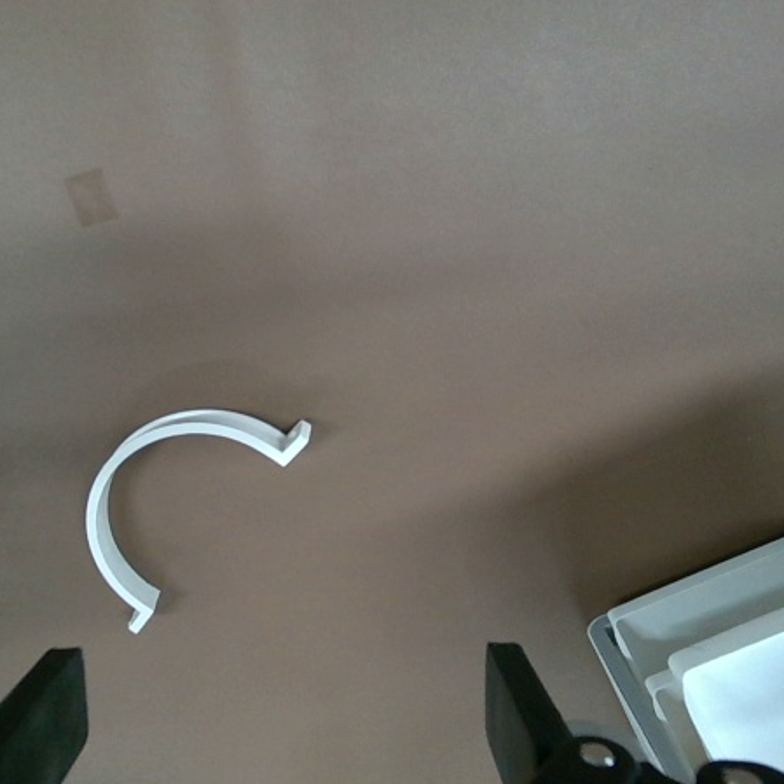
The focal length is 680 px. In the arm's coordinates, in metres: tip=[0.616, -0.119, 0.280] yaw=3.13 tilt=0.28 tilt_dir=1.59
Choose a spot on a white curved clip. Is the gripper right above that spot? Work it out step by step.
White curved clip: at (131, 458)
Spot straight below the gripper: (309, 339)
Offset right in the picture ≈ -0.123 m
Offset up in the picture ≈ -0.080 m
Picture right, in the arm's axes = (cos(yaw), sin(yaw)) = (cos(3.13), sin(3.13)) = (-1.000, 0.012)
Picture up, in the arm's axes = (-sin(yaw), cos(yaw)) = (-0.012, -1.000)
Move = offset right × picture right + offset up × picture up = -0.123 × (-1.000, 0.012) + (-0.080) × (-0.012, -1.000) = (0.124, 0.079) m
New position = tip + move = (0.616, -0.119) + (0.124, 0.079) = (0.740, -0.040) m
Distance to move = √(0.124² + 0.079²) = 0.147 m
Lined up (within 0.02 m)? 0.147 ≥ 0.02, so no
